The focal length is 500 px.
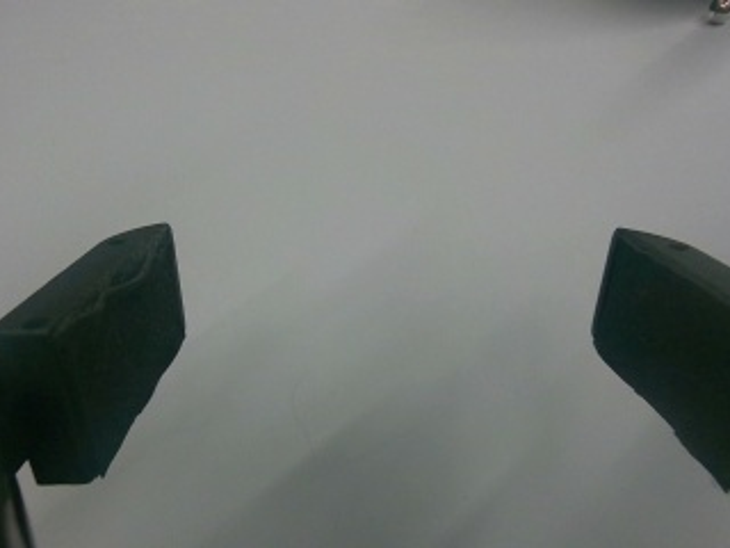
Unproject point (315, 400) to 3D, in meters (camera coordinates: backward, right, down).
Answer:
(-0.133, -0.013, 0.034)

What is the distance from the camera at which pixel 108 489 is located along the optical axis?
0.12 m

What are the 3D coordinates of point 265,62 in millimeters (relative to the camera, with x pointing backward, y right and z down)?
(-248, -50, -107)

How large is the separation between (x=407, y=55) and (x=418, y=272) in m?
0.14

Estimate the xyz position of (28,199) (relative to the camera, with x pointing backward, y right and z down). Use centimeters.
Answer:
(-19.1, -13.3, -2.9)

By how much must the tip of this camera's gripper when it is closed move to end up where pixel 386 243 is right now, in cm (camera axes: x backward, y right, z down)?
(-6.0, 0.4, -0.6)

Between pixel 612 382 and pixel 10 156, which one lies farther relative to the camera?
pixel 10 156

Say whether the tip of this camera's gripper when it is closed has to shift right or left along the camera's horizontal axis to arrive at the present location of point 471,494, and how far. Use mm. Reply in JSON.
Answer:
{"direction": "right", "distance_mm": 22}

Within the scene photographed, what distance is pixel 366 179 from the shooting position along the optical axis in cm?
18.8

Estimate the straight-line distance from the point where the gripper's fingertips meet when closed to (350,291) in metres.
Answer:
0.05

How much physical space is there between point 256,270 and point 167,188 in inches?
2.34

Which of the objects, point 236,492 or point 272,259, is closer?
point 236,492

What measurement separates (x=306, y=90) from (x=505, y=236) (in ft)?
0.40

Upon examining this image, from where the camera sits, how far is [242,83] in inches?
9.34

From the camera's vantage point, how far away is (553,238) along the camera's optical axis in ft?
0.54

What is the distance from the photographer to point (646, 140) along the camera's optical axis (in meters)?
0.19

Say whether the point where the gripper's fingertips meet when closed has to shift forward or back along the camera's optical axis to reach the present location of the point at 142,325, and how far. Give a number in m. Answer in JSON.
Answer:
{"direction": "back", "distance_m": 0.027}

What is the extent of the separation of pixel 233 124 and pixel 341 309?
0.11 metres

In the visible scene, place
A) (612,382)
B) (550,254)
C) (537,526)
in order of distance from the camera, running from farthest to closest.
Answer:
(550,254)
(612,382)
(537,526)

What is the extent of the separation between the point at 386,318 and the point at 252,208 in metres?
0.07

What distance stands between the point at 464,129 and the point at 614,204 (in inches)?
2.60

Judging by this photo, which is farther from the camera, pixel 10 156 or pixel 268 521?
pixel 10 156

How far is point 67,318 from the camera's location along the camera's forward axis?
0.07 m

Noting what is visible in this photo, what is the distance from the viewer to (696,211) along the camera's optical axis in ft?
0.56

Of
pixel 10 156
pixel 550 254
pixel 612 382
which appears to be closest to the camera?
pixel 612 382

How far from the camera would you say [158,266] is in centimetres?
8.5

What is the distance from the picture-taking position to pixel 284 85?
0.23 meters
